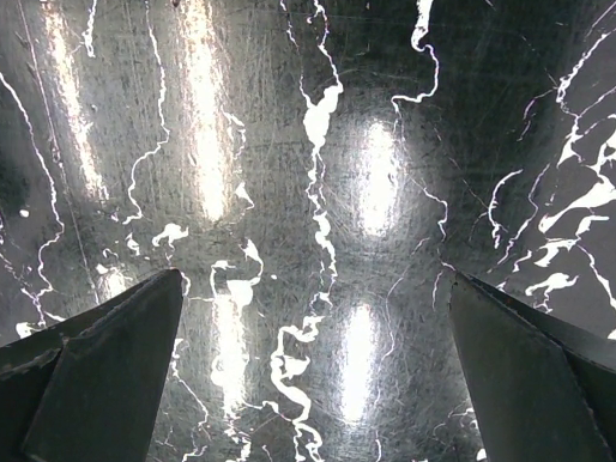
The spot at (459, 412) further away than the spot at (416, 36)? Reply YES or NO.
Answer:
YES
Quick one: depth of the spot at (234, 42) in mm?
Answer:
184
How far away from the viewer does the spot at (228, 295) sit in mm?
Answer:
260
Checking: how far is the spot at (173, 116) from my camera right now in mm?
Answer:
206
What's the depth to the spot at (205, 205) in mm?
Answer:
229
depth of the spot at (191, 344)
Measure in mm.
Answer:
288
